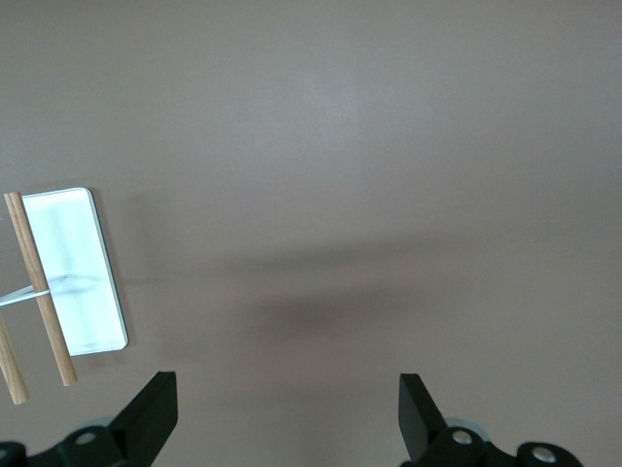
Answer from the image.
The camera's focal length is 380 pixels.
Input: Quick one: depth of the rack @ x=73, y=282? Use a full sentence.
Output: The distance from the camera to the rack @ x=73, y=282 comes out to 21.4 in.
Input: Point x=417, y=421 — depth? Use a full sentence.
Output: By my estimate, point x=417, y=421 is 4.7 in from the camera.
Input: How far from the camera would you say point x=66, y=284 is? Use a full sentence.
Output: Measured from the camera, point x=66, y=284 is 21.4 in away.
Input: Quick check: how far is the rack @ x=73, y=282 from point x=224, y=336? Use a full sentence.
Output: The distance separating the rack @ x=73, y=282 and point x=224, y=336 is roughly 9.1 in.
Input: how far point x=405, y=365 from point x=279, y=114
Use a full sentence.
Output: The real-world distance between point x=405, y=365 and point x=279, y=114 is approximately 15.8 in.
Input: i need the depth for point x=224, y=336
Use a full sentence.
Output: The distance from the camera to point x=224, y=336 comes out to 21.9 in.
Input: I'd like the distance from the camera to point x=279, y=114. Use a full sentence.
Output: Looking through the camera, point x=279, y=114 is about 19.5 in away.
